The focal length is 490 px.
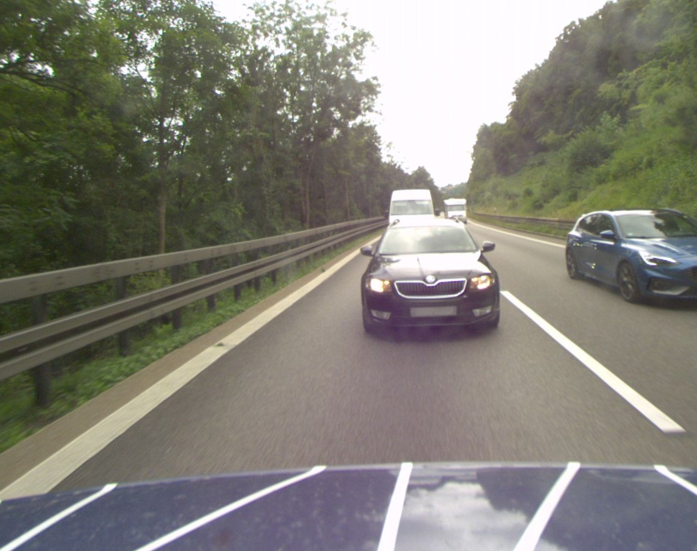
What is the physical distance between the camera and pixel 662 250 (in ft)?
26.2

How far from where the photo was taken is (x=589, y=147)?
32.6 meters

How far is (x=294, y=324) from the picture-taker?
8.13 metres

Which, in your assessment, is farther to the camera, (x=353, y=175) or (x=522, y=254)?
(x=353, y=175)

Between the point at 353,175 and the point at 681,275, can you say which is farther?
the point at 353,175

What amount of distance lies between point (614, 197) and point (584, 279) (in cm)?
1756

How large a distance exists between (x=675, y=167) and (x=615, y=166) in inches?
457

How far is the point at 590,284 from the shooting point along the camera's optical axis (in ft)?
28.8

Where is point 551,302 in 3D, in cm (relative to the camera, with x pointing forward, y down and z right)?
(836, 48, 358)

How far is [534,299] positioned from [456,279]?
2.35 m

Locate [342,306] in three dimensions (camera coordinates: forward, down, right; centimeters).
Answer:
(940, 54, -5)

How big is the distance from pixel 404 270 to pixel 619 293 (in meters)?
4.34

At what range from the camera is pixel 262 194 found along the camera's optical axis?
84.3 feet

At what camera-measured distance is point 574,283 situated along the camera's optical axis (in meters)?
10.00

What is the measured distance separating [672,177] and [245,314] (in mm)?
15160

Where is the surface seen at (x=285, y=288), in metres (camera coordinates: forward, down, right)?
(11.87, 0.27, -1.39)

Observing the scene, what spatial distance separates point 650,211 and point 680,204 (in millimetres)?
1565

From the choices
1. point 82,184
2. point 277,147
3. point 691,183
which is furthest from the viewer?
point 277,147

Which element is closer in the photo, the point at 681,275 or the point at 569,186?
the point at 681,275

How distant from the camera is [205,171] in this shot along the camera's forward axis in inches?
885

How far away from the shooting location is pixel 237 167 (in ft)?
89.7

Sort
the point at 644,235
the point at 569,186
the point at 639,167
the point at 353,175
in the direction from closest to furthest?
the point at 644,235 → the point at 639,167 → the point at 569,186 → the point at 353,175

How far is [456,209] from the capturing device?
5149 centimetres
